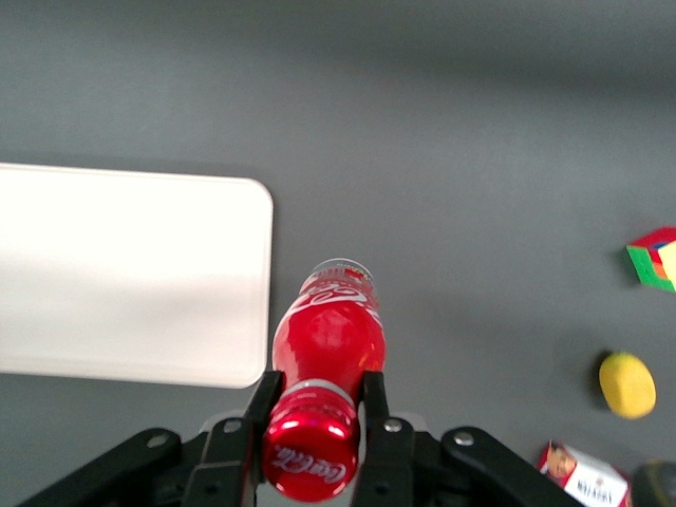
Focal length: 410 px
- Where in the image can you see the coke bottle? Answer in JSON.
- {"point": [329, 342]}
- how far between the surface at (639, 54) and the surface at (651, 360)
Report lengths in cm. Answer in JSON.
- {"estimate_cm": 37}
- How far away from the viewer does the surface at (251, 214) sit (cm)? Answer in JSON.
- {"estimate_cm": 49}
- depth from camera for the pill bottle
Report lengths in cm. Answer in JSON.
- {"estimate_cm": null}
